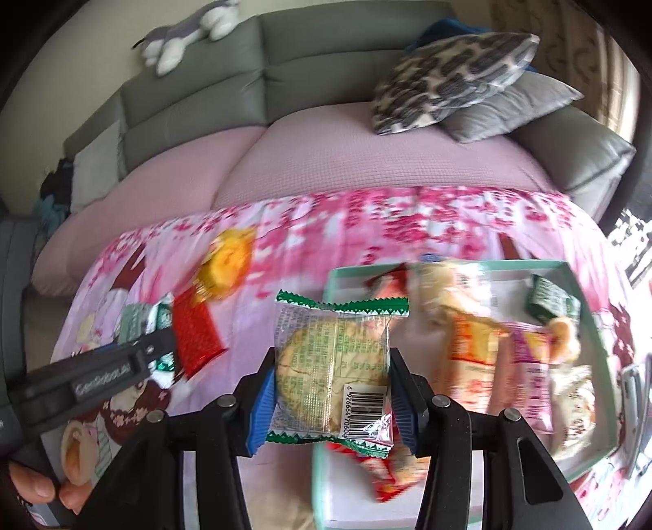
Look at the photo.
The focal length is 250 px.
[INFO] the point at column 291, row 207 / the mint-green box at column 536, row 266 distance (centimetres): 33.6
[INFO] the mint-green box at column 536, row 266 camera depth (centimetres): 21.1
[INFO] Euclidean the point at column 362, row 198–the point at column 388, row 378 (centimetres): 29.0
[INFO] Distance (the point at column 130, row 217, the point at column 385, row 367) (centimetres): 68.6
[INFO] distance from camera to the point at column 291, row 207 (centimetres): 35.3
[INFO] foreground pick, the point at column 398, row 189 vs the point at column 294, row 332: point at column 294, row 332
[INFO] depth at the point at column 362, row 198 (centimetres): 33.7
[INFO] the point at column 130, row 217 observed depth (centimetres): 47.3
